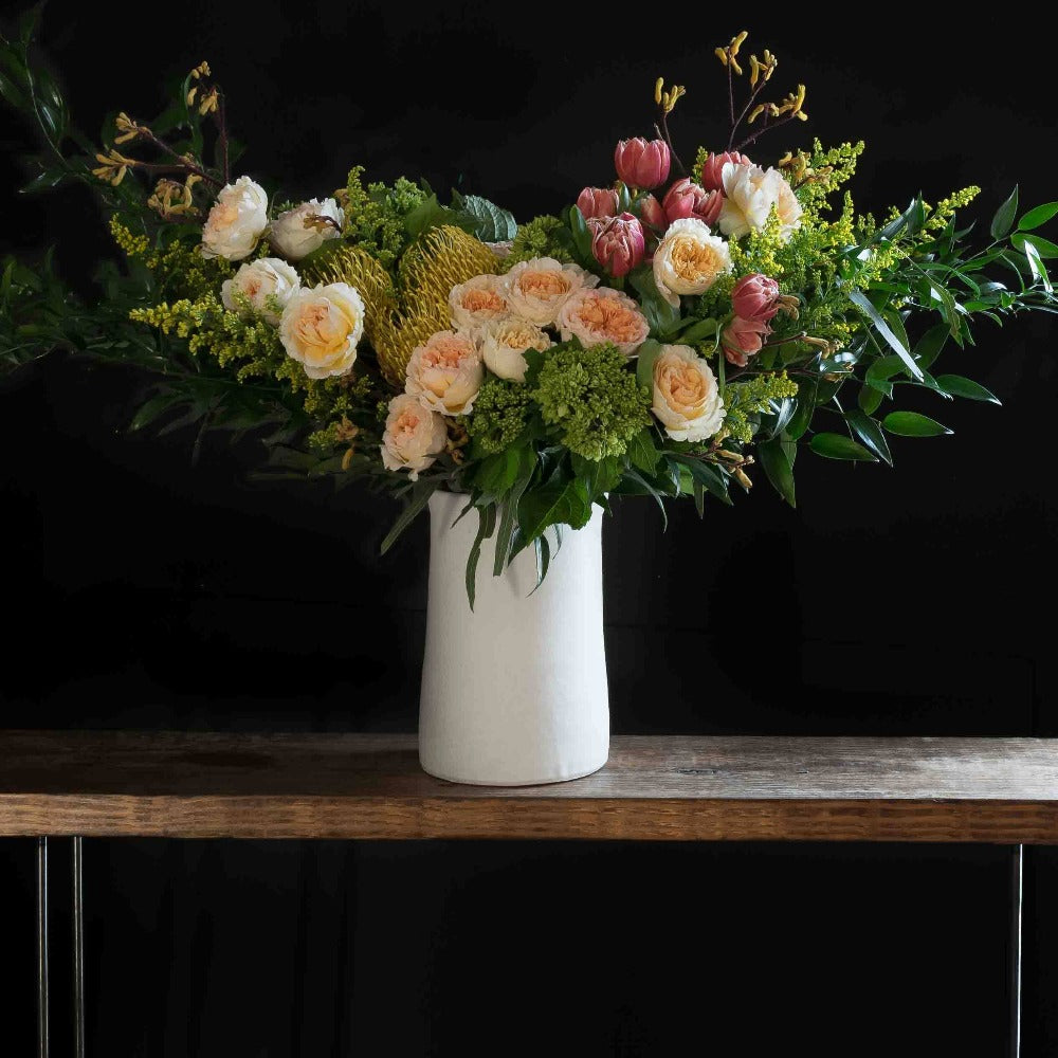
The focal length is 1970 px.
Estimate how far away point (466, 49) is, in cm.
209.8
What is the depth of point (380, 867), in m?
2.149
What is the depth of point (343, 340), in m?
1.615
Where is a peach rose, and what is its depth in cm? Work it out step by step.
Pixel: (686, 395)
Edges: (671, 345), (699, 440)
Size in pixels = √((699 - 671)² + (440 - 345)²) = 99 px
True size ≈ 8.0 cm
Distance = focal length · true size / size in pixels = 1970 · 8.0 / 99 = 159.2 cm
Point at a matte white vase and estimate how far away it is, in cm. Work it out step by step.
Pixel: (512, 659)
Edges: (463, 496), (521, 784)
Size in pixels = √((521 - 463)² + (784 - 496)²) = 294 px
True size ≈ 26.3 cm
Distance = focal length · true size / size in pixels = 1970 · 26.3 / 294 = 176.2 cm
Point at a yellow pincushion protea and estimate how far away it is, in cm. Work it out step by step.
Pixel: (414, 295)
Edges: (365, 321), (484, 244)
Size in pixels = √((484 - 365)² + (321 - 244)²) = 142 px
True size ≈ 12.1 cm
Distance = focal length · true size / size in pixels = 1970 · 12.1 / 142 = 167.9 cm
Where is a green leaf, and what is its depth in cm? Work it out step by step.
Pixel: (476, 548)
Edges: (470, 607), (489, 504)
Size in pixels = √((489 - 470)² + (607 - 504)²) = 105 px
True size ≈ 9.1 cm
Distance = focal length · true size / size in pixels = 1970 · 9.1 / 105 = 170.7 cm
